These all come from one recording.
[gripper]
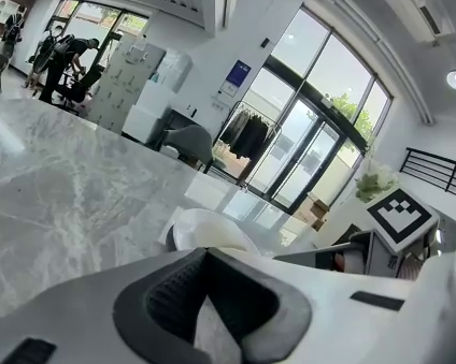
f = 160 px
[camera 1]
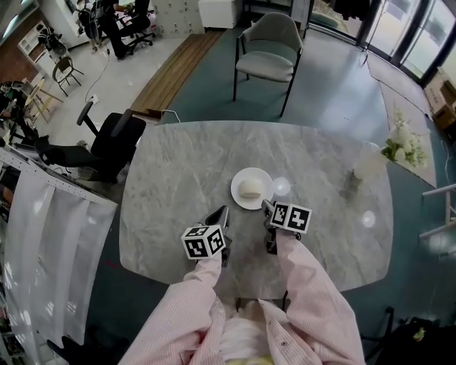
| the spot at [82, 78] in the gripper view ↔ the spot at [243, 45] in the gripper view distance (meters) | 3.19 |
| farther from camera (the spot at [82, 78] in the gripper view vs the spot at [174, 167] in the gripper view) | spot at [82, 78] in the gripper view |
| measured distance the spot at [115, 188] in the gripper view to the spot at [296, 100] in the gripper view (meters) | 3.78 |
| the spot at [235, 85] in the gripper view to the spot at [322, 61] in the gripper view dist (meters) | 2.18 |
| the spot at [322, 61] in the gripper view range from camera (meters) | 2.88 |
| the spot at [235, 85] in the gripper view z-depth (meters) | 2.73 |
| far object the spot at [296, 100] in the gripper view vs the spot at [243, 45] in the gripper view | spot at [296, 100] in the gripper view |
